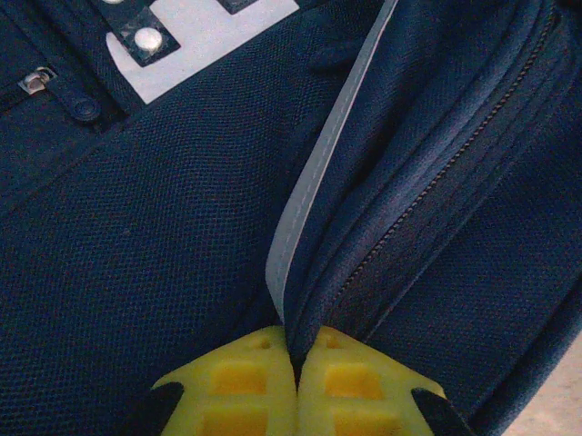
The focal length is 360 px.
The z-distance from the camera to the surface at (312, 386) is 6 centimetres.
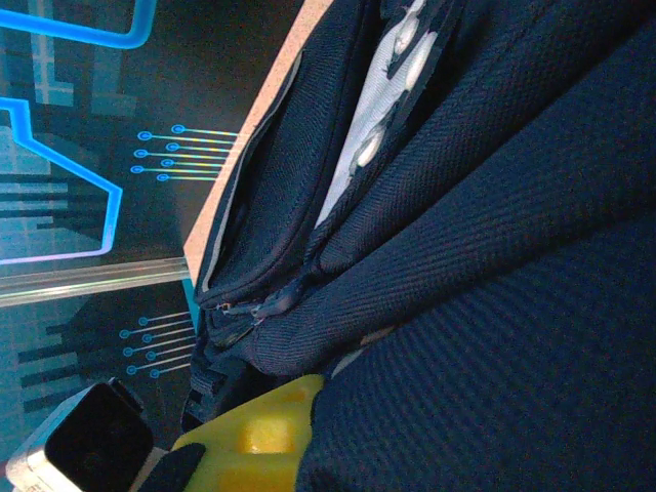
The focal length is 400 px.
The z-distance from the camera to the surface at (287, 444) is 7 centimetres.
